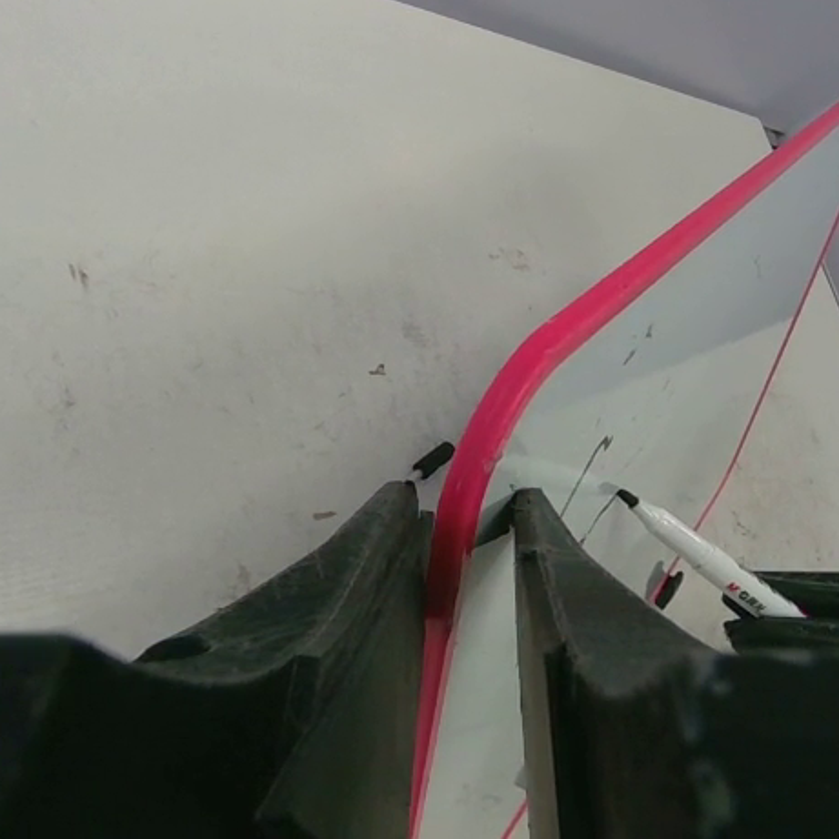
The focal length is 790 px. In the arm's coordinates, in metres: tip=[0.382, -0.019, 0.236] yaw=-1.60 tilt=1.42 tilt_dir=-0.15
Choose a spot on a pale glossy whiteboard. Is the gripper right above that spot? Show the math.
Pale glossy whiteboard: at (623, 397)
Where the gripper would land: (465, 501)
Offset right in the image ≈ 0.037 m
Offset up in the image ≈ 0.033 m
Image right, in the arm's axes = (cos(yaw), sin(yaw)) = (cos(-1.60), sin(-1.60)) = (-0.029, -1.000)
Image up, in the arm's axes = (-sin(yaw), cos(yaw)) = (1.000, -0.029)
Move = offset right × image right + offset up × image up = 0.037 × (-0.029, -1.000) + 0.033 × (1.000, -0.029) = (0.032, -0.038) m
Target = tip + move = (0.382, -0.019) + (0.032, -0.038) = (0.414, -0.057) m
Length of the move = √(0.032² + (-0.038)²) = 0.050 m
Lined up (within 0.02 m)? 0.050 ≥ 0.02, so no
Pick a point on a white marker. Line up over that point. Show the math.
White marker: at (761, 592)
Where the gripper would land: (465, 501)
Offset right in the image ≈ 0.132 m
Offset up in the image ≈ 0.012 m (measured parallel to the ground, though from here the point appears below the landing spot)
Image right, in the arm's axes = (cos(yaw), sin(yaw)) = (cos(-1.60), sin(-1.60)) = (-0.029, -1.000)
Image up, in the arm's axes = (-sin(yaw), cos(yaw)) = (1.000, -0.029)
Move = offset right × image right + offset up × image up = 0.132 × (-0.029, -1.000) + 0.012 × (1.000, -0.029) = (0.008, -0.132) m
Target = tip + move = (0.382, -0.019) + (0.008, -0.132) = (0.390, -0.151) m
Length of the move = √(0.008² + (-0.132)²) = 0.132 m
Lined up before moving (within 0.02 m)? 0.132 ≥ 0.02, so no
